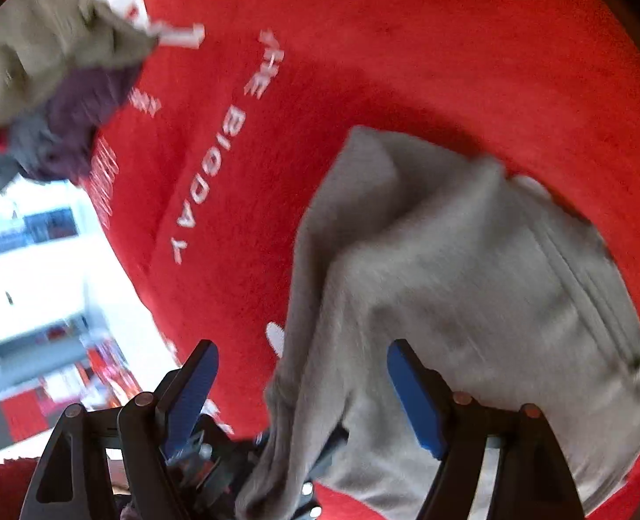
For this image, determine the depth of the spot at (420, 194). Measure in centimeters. about 14.6 cm
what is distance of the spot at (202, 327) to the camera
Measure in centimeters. about 30.3 cm
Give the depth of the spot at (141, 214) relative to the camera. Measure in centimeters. about 34.3 cm
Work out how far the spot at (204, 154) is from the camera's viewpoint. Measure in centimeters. about 26.3 cm
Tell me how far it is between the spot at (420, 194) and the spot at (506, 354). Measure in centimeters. about 11.3 cm
